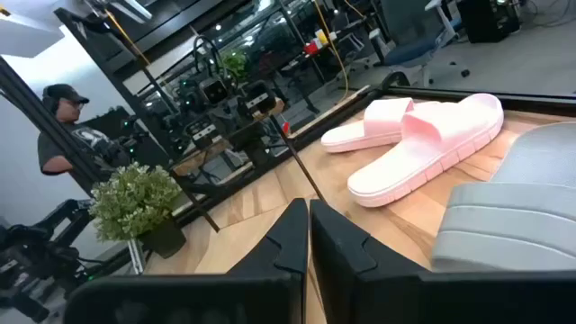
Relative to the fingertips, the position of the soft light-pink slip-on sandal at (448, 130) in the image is higher.
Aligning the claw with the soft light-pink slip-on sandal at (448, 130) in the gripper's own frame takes 19.3 centimeters to the right and 3.9 centimeters down.
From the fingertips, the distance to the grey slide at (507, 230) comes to 17.2 centimeters.
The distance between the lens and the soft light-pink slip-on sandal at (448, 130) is 36.9 centimeters.
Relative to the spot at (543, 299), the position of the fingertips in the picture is higher.
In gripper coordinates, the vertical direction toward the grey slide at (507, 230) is down.
